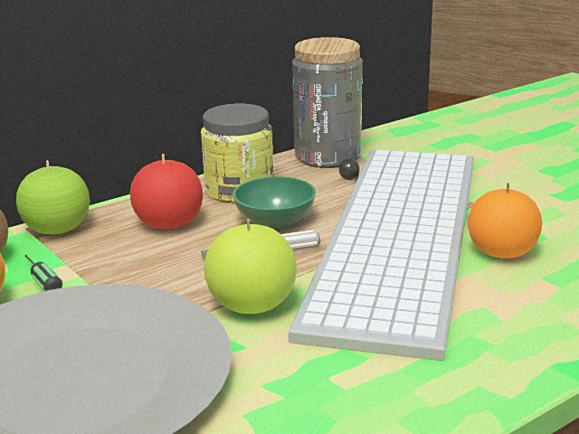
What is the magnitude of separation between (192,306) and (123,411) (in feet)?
0.44

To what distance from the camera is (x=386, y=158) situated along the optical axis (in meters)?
1.06

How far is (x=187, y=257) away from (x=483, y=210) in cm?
29.7

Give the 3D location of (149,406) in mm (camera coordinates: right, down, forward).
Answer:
(-104, 141, 640)

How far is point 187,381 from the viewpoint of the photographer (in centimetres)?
65.9

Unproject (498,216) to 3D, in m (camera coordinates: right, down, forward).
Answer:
(0.198, 0.000, 0.815)

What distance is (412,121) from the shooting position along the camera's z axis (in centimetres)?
123.2

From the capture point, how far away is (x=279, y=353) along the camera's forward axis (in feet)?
2.33

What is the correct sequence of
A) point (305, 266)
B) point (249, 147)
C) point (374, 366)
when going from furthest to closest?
point (249, 147), point (305, 266), point (374, 366)

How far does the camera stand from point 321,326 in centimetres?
72.0

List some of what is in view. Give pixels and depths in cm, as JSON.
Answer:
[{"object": "bowl", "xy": [274, 198], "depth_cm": 96.5}, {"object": "ball", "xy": [348, 169], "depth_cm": 102.4}]

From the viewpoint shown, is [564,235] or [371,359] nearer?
[371,359]

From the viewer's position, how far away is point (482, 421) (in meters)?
0.62

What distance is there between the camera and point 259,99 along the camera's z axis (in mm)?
1514

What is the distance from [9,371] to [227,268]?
19.4 centimetres

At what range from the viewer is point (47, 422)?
629mm

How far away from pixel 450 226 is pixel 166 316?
1.032 ft

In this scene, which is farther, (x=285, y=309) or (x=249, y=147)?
(x=249, y=147)
